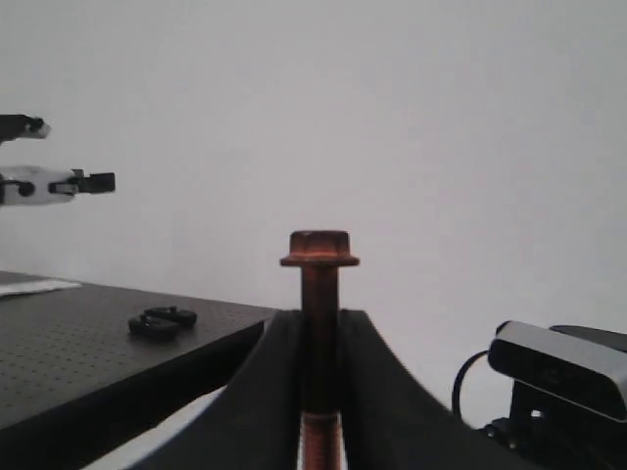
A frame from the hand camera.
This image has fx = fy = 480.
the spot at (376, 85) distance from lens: 84.6 centimetres
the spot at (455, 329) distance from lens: 80.6 centimetres
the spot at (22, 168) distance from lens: 66.2 centimetres
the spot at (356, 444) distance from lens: 8.6 centimetres
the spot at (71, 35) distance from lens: 121.6 centimetres
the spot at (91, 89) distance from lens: 120.7 centimetres
